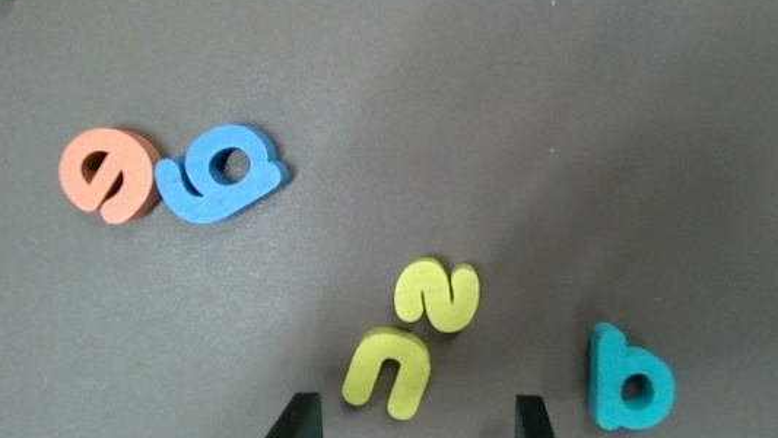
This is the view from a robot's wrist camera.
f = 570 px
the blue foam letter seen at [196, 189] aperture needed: 0.023 m
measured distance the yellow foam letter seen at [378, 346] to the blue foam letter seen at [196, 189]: 0.070 m
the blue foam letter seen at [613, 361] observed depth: 0.172 m
